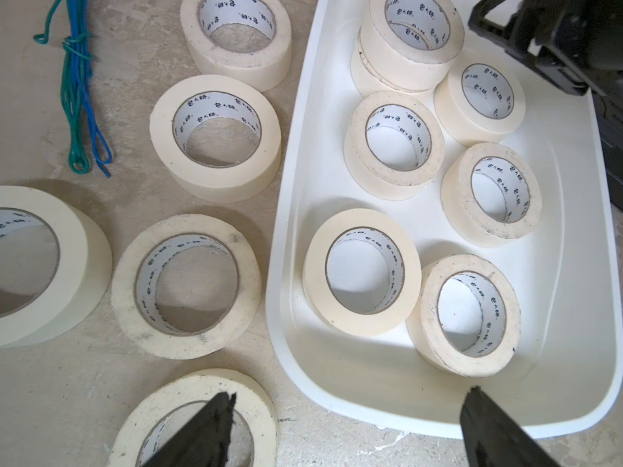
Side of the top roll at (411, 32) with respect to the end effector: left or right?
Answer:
right
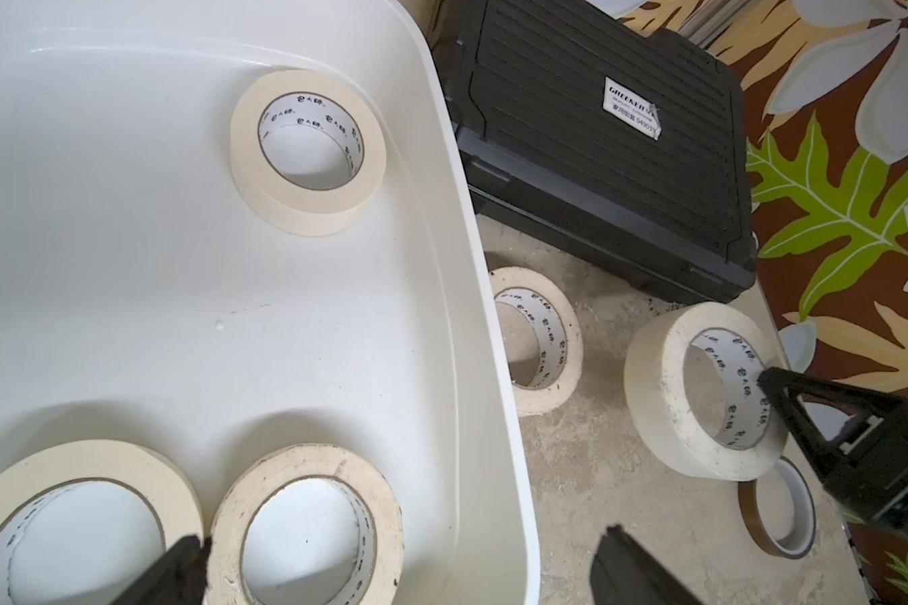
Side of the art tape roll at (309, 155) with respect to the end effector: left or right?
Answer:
left
